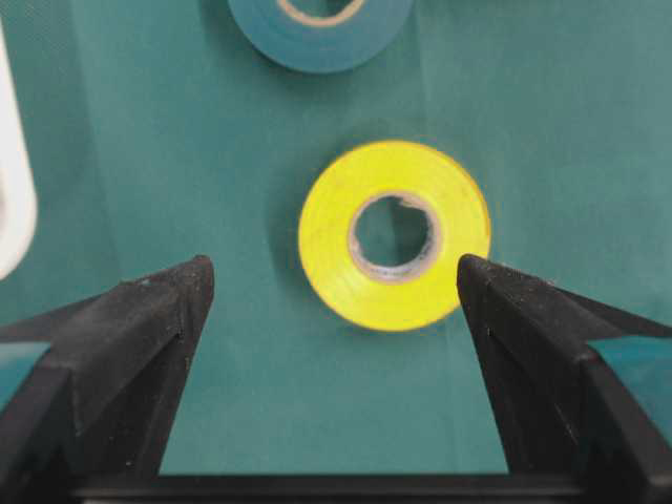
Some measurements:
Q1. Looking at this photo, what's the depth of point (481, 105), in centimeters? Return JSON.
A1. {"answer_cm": 26.9}

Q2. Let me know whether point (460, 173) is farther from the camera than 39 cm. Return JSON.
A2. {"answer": false}

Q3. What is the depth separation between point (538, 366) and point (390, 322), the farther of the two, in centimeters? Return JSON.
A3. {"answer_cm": 14.8}

